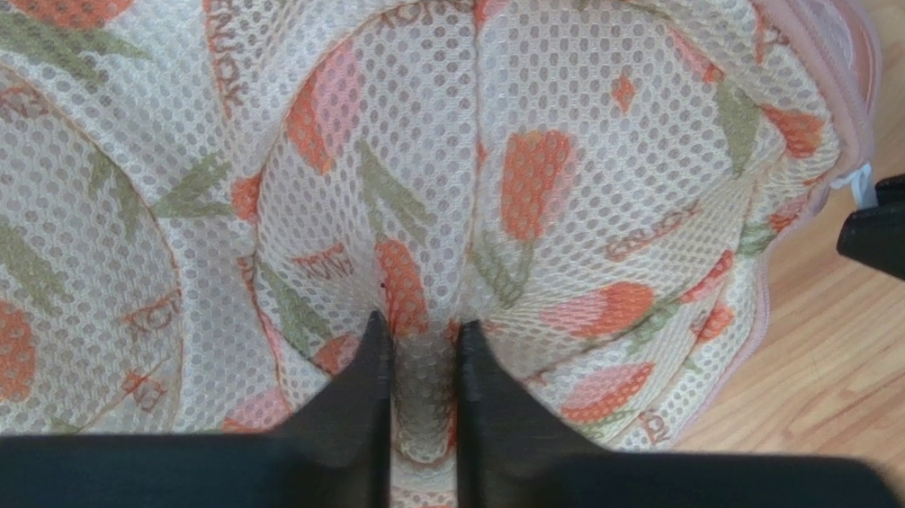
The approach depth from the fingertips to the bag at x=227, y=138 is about 2.4 cm.
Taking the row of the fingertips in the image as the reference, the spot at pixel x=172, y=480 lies below it.
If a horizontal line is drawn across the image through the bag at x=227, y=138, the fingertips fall below it.
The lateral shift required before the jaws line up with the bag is 4.6 cm left.
